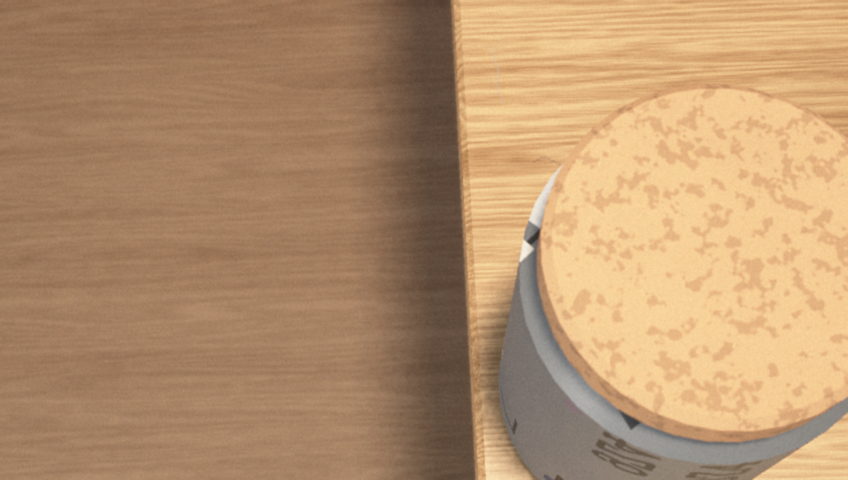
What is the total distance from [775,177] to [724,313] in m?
0.030

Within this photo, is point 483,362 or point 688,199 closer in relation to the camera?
point 688,199

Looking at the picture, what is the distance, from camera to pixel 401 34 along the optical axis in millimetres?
1126

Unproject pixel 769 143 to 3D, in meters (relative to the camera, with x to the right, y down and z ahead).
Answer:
(0.067, -0.019, 0.242)

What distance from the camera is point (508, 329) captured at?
297 millimetres

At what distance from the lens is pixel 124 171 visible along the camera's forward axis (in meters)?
1.084

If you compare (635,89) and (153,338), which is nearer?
(635,89)

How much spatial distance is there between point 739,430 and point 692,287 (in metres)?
0.028

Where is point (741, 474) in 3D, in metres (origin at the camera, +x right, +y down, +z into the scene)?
(0.066, 0.049, 0.259)

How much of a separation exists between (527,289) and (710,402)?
45 millimetres

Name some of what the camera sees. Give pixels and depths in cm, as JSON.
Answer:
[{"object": "jar", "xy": [683, 293], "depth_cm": 23.2}]

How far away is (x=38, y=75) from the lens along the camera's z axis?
43.95 inches

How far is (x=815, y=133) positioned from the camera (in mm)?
243

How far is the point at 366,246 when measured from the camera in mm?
1058

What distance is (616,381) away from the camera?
0.747 feet

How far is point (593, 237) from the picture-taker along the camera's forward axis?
0.236 metres

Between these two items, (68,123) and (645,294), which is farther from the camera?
(68,123)

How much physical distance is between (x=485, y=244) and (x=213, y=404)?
2.253ft
